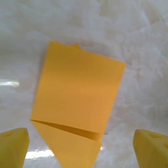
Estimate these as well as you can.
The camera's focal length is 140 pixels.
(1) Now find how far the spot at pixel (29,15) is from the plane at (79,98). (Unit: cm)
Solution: 11 cm.
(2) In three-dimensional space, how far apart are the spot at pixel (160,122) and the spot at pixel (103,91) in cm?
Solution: 15 cm.
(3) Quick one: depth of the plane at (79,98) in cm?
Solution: 16 cm.
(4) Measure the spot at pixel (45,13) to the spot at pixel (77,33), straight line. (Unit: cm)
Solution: 4 cm.
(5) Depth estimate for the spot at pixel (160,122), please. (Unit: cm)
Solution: 24 cm.
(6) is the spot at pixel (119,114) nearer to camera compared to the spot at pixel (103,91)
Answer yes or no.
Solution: No.
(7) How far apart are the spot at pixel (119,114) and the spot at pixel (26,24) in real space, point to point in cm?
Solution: 18 cm.
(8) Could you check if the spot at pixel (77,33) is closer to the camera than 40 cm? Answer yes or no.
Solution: Yes.
